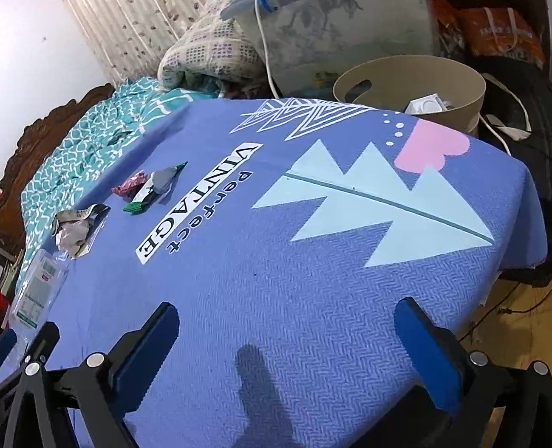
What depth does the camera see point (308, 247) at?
15.9 cm

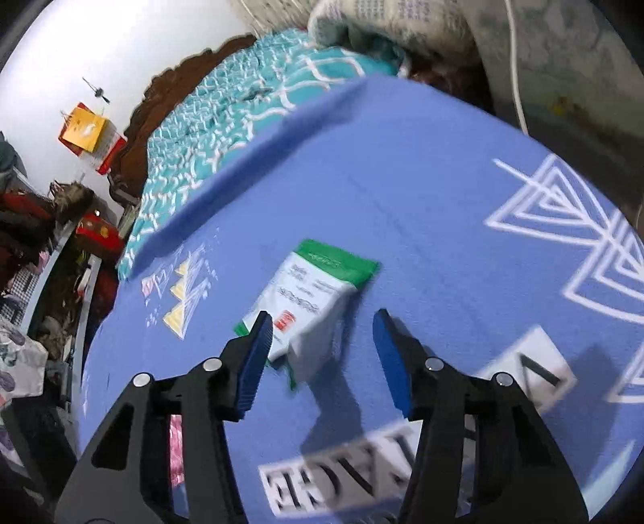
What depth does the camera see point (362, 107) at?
25.7 cm

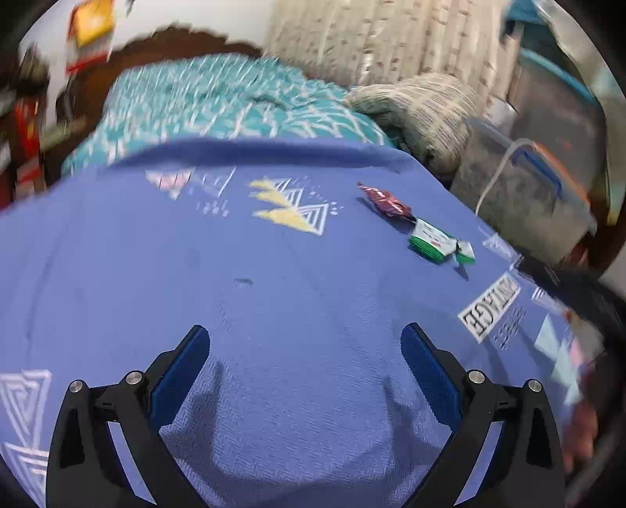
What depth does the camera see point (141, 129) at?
43.0 cm

